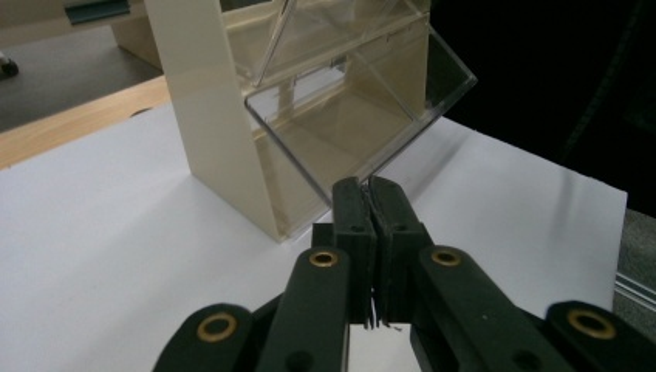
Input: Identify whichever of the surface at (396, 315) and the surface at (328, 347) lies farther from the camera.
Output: In terms of distance to the camera, between the surface at (396, 315) and the surface at (328, 347) the larger belongs to the surface at (396, 315).
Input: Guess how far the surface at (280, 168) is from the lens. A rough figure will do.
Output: The z-distance from the camera to the surface at (280, 168) is 257 mm.
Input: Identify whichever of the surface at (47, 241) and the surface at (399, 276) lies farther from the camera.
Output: Between the surface at (47, 241) and the surface at (399, 276), the one lying at greater depth is the surface at (47, 241).
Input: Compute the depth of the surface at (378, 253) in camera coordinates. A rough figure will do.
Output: The surface at (378, 253) lies at roughly 82 mm from the camera.
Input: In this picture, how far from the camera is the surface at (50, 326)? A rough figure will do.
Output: Looking through the camera, the surface at (50, 326) is about 226 mm away.
